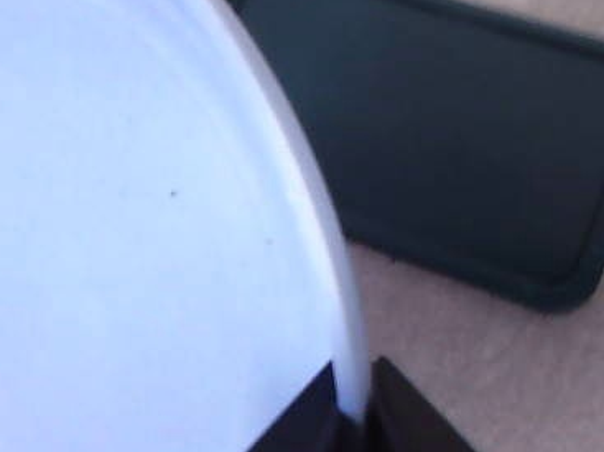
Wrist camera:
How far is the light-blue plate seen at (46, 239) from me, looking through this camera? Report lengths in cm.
15.9 cm
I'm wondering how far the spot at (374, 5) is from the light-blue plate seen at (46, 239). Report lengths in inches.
13.2 in
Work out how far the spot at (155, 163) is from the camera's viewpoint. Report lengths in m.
0.139 m
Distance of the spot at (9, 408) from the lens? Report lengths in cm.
17.7 cm
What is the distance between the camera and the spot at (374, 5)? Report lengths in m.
0.449 m
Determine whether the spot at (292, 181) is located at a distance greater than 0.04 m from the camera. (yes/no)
yes
